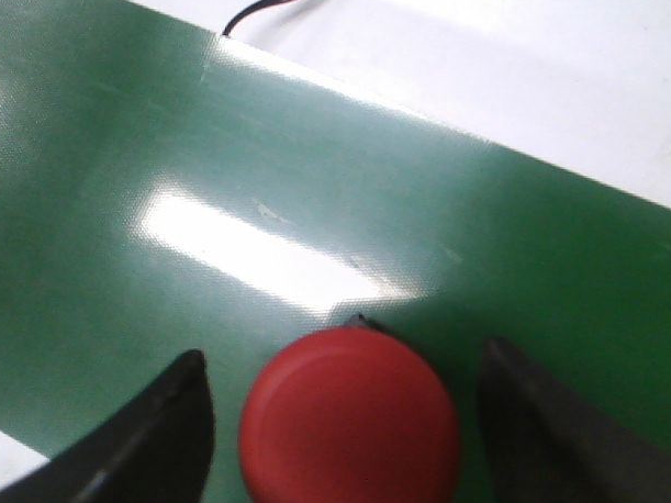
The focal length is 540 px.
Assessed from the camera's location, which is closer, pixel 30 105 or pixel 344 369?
pixel 344 369

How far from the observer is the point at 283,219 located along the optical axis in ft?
0.581

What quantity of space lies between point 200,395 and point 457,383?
87 millimetres

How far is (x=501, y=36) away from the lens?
253 millimetres

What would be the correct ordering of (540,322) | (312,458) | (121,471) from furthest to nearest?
(540,322)
(312,458)
(121,471)

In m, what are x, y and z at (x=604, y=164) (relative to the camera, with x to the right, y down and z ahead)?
(0.118, -0.038, 0.239)

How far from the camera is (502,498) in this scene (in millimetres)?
104

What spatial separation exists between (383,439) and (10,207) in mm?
157

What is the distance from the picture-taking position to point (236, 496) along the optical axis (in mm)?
166

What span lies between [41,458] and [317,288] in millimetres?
163

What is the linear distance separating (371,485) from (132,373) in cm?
10.3

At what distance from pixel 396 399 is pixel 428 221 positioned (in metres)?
0.078

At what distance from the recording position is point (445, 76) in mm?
253

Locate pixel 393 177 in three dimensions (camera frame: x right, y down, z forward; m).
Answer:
(0.019, -0.024, 0.175)

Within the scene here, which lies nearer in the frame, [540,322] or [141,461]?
[141,461]

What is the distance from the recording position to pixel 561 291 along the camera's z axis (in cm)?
16.4

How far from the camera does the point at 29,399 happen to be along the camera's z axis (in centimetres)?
17.7

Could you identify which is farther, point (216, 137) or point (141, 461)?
point (216, 137)

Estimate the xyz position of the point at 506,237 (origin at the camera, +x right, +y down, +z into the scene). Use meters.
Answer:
(0.053, -0.004, 0.168)

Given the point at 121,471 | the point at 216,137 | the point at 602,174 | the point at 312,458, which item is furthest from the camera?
the point at 602,174

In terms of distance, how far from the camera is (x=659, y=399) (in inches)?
6.19

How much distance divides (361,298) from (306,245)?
0.025 meters

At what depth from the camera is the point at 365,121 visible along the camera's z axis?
179mm
